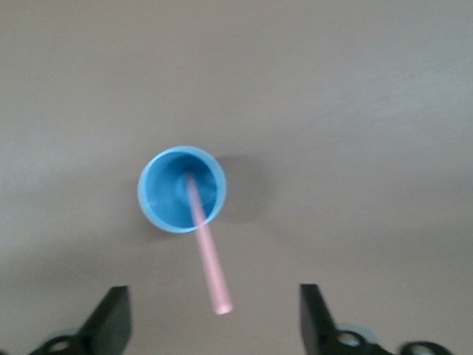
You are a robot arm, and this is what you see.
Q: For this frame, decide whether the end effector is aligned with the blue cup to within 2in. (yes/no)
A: No.
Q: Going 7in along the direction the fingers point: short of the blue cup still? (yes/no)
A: Yes.
